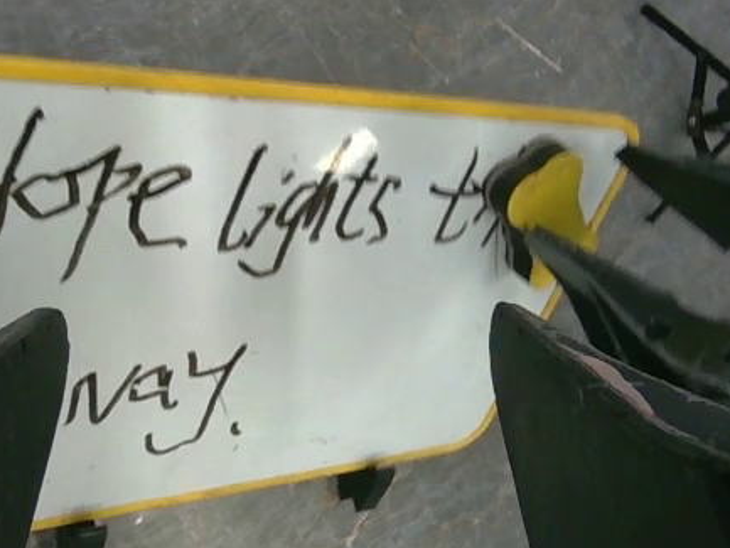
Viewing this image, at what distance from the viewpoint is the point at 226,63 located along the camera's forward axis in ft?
1.333

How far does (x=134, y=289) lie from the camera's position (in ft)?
0.836

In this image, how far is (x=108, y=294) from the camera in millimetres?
250

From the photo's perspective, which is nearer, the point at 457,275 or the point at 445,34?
the point at 457,275

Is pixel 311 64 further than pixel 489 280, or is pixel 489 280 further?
pixel 311 64

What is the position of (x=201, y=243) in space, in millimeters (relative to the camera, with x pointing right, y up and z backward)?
(-59, 11, -257)

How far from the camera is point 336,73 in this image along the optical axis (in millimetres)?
448

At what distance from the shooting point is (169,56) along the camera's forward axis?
0.387 metres

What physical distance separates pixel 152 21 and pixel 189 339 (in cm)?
20.0

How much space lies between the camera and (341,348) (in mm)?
330

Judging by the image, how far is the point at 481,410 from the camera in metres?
0.422

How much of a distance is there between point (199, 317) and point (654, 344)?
0.159 meters

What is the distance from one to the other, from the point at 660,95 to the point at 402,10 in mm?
264

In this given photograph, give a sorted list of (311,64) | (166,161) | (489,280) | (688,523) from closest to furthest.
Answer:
(688,523) < (166,161) < (489,280) < (311,64)

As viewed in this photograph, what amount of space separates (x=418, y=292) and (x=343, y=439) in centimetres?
9.3

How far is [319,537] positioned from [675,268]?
0.369 m

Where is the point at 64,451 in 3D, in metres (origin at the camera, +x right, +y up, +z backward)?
(-0.121, -0.071, -0.286)

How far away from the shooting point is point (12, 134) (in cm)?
20.0

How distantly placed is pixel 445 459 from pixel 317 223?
0.234m

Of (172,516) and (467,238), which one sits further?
(172,516)

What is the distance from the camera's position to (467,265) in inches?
13.25

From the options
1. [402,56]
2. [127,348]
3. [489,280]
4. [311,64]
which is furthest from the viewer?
[402,56]

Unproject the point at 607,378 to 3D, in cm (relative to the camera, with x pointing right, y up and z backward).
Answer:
(3.3, -1.4, -10.7)
